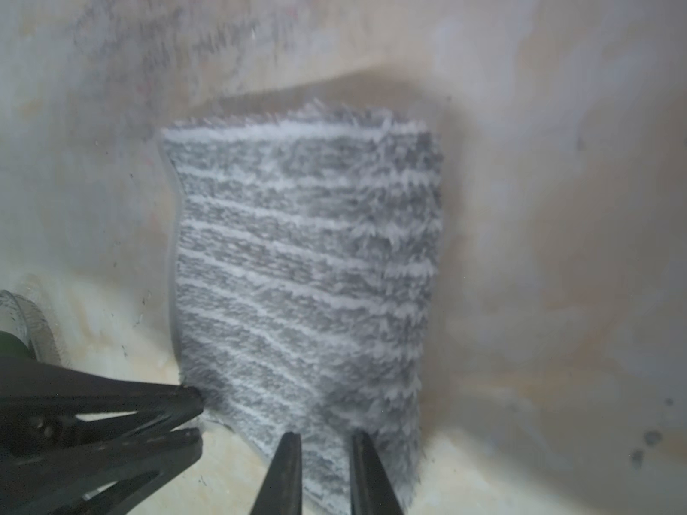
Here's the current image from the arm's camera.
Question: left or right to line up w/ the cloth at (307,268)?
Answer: Left.

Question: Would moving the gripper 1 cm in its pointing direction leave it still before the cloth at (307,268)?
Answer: Yes.

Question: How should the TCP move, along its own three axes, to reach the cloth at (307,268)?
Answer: 1.0 cm left, 4.4 cm up, 2.5 cm forward.

